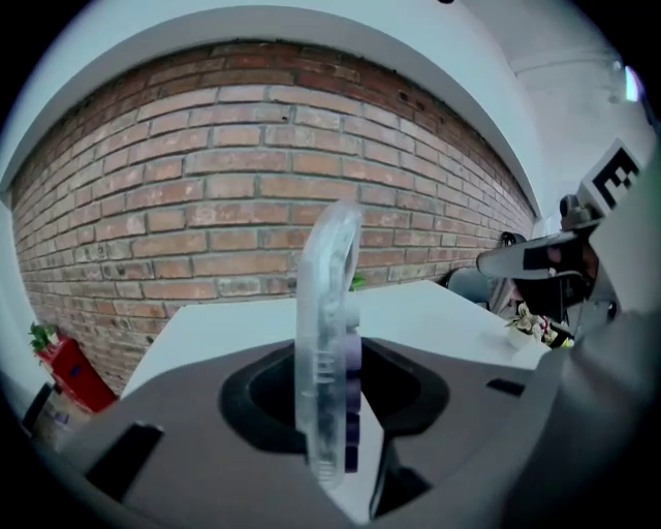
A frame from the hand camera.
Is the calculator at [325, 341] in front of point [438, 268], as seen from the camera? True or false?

true

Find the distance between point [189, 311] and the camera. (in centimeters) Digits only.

28

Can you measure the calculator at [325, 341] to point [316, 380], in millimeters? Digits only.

18

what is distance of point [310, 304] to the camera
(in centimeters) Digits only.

7

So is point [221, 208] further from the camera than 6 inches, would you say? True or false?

true

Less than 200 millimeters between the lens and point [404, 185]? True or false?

false

